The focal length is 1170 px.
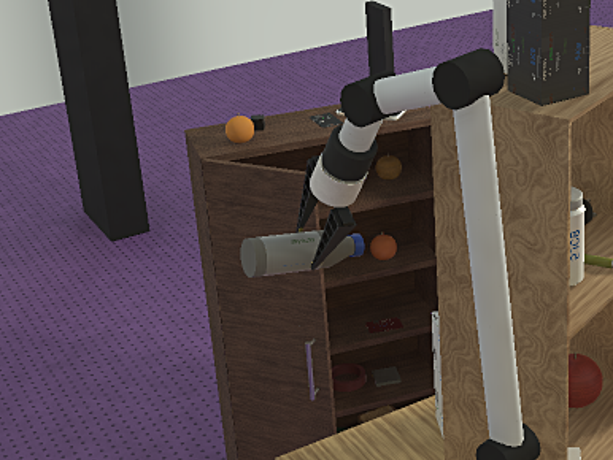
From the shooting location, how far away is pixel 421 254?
286.9 centimetres

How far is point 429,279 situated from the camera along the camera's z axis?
295.3 centimetres

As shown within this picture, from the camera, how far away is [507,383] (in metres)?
1.334

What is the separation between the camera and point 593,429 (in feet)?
5.646

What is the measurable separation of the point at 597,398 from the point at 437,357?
0.279m

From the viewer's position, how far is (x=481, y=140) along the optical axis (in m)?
1.230

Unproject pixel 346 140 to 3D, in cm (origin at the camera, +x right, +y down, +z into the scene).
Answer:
(4.7, -10.5, 137.7)

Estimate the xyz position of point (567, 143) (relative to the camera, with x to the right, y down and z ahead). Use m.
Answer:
(0.295, -0.097, 1.306)

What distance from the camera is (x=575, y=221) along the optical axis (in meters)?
1.483

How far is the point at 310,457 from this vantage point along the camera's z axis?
5.690ft

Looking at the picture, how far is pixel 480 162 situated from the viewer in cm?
123.8

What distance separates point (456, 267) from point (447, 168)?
0.441 ft
